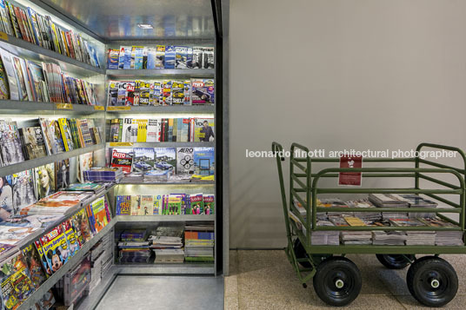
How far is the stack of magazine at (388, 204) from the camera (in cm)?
324.2
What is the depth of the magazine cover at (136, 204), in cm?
361.1
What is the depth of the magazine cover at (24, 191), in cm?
236.5
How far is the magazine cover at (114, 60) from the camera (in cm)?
364.1
